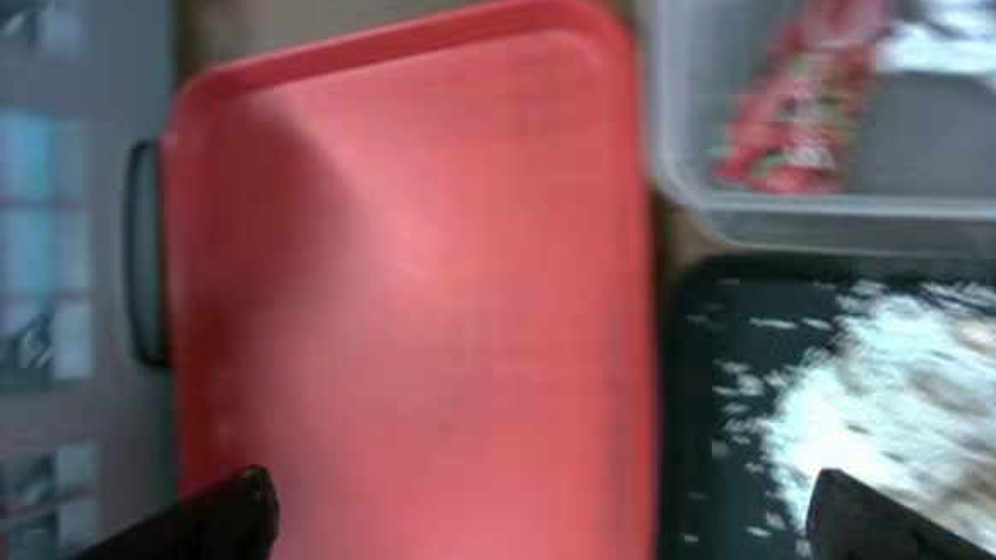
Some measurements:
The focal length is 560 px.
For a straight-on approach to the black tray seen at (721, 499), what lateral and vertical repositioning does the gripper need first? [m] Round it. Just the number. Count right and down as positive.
[0.08, 0.13]
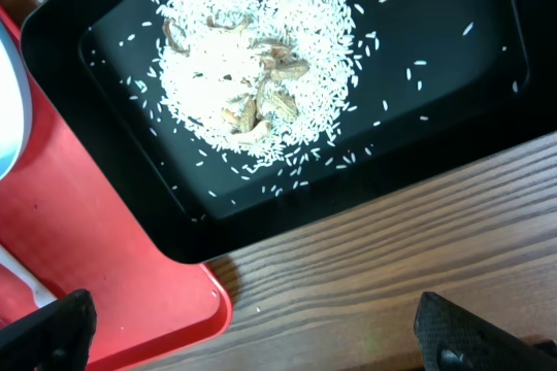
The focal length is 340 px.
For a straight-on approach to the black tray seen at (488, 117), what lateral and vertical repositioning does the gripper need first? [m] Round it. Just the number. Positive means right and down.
[0.14, -0.02]
